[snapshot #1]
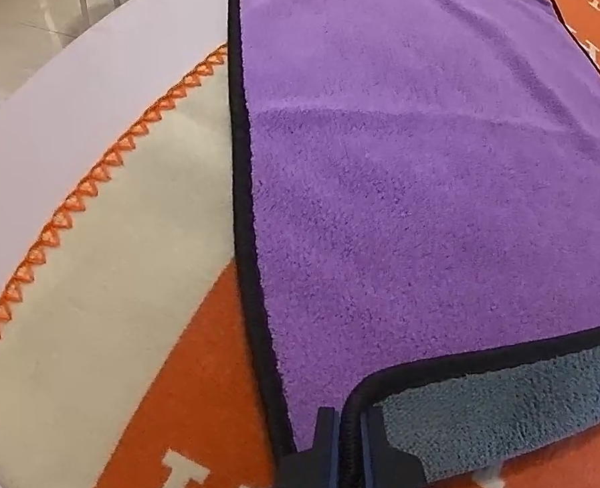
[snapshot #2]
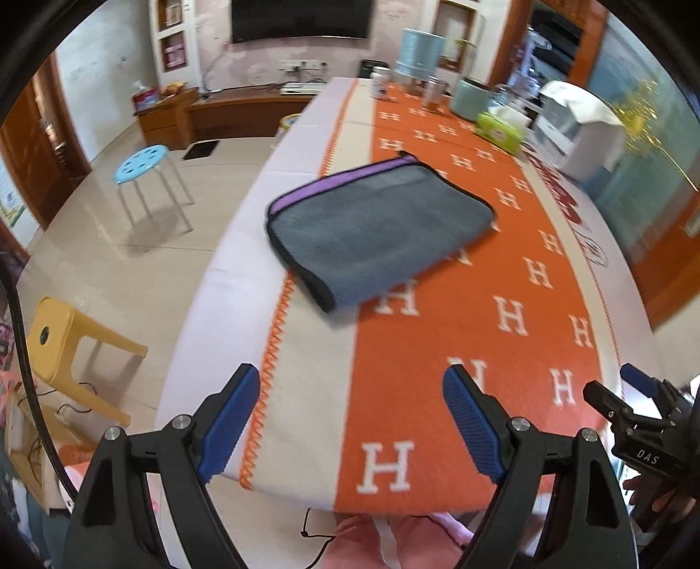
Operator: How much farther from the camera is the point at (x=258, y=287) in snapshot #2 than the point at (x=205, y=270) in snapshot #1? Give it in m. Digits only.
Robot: 0.122
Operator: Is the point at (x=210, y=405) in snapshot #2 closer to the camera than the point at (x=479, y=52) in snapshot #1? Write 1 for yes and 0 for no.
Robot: 1
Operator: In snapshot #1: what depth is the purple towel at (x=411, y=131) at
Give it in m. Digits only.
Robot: 0.190
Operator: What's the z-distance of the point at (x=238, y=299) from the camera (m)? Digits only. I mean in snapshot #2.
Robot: 0.268
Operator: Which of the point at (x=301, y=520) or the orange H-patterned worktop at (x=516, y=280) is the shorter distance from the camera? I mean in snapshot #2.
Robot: orange H-patterned worktop at (x=516, y=280)
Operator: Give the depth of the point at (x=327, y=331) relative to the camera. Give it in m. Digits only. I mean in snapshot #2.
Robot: 0.259
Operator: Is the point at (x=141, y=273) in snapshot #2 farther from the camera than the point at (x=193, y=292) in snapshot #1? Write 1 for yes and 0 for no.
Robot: 1
